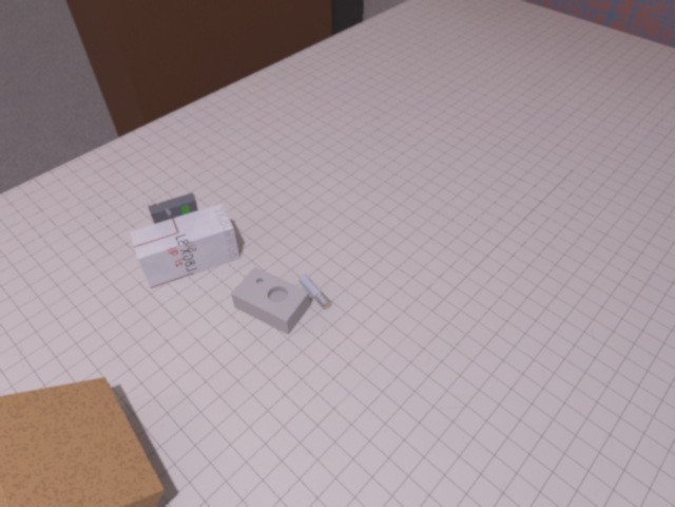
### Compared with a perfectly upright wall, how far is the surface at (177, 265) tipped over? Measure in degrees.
about 0 deg

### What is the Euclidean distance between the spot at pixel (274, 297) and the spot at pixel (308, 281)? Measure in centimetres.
about 4 cm

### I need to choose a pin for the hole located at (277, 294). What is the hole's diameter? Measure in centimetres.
about 2 cm

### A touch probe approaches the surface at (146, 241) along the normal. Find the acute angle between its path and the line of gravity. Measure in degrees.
about 0 deg

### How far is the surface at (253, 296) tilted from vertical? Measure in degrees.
about 89 deg

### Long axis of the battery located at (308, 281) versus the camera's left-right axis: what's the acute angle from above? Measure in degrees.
about 53 deg

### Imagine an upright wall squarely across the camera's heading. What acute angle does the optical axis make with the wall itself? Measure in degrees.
about 42 deg

